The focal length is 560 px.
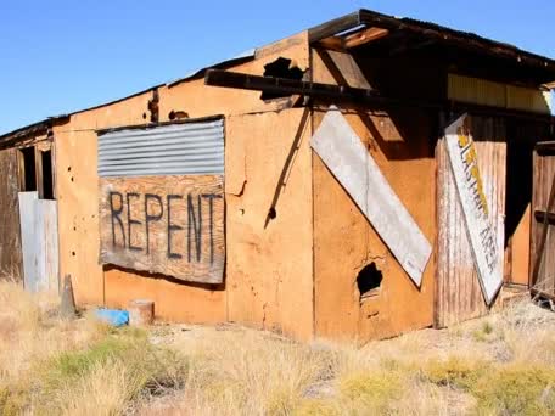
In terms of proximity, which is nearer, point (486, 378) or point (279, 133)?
point (486, 378)

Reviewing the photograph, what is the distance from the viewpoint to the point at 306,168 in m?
6.21

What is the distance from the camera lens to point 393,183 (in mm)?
7119

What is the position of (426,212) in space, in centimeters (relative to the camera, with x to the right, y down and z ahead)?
(201, 6, 760)

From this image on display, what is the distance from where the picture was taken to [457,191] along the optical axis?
791 cm

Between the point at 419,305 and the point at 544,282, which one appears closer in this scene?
the point at 419,305

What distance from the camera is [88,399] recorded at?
4.36m

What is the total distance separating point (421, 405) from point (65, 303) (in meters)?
6.34

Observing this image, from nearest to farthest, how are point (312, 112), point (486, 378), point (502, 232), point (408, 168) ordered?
1. point (486, 378)
2. point (312, 112)
3. point (408, 168)
4. point (502, 232)

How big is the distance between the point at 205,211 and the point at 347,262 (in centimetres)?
206

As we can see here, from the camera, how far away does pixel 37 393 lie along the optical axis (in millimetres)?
4899

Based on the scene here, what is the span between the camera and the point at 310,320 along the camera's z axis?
20.4 feet

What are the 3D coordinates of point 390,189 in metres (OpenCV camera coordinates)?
(1.41, -0.24, 7.05)

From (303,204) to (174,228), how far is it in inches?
94.1

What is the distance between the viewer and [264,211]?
6.72 meters

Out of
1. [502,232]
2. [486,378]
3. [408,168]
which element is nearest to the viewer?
[486,378]

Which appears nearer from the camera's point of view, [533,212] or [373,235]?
[373,235]

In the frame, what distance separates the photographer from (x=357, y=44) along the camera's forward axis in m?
6.39

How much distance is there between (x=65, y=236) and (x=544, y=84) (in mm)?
8786

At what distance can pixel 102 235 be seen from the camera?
9.05m

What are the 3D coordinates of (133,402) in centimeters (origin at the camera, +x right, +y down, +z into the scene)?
(-122, 164, 471)

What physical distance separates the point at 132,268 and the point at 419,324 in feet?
14.1

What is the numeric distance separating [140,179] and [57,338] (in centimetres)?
259
